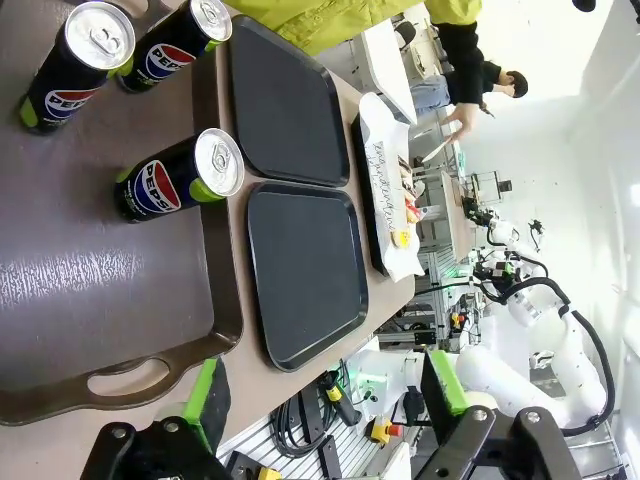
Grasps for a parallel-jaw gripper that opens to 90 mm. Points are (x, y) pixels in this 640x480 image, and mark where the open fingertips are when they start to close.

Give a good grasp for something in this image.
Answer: [[179, 128], [210, 214]]

